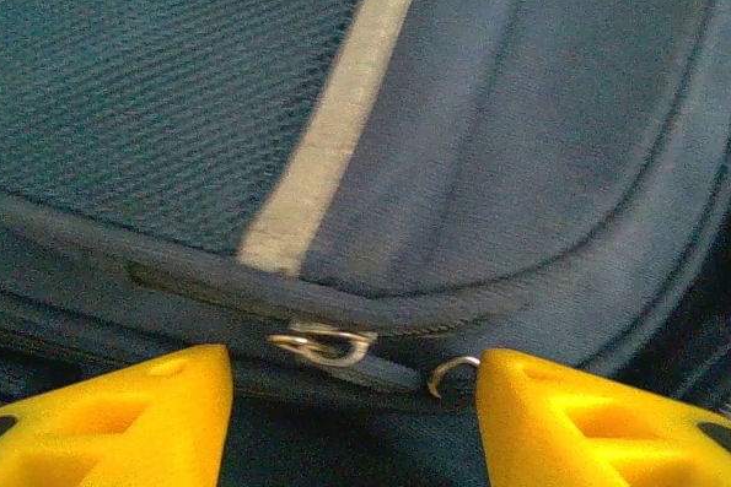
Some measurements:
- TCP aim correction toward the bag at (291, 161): left by 1 centimeter, up by 4 centimeters
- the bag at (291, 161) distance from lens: 8 centimeters
